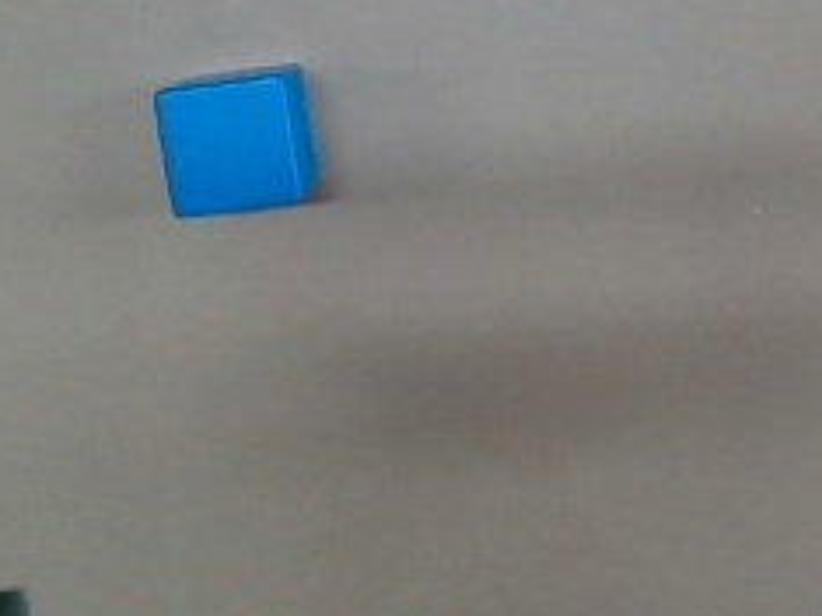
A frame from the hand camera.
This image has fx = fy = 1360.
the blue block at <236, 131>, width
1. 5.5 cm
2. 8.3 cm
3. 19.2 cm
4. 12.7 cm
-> 1
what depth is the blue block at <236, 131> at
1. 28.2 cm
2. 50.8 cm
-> 2
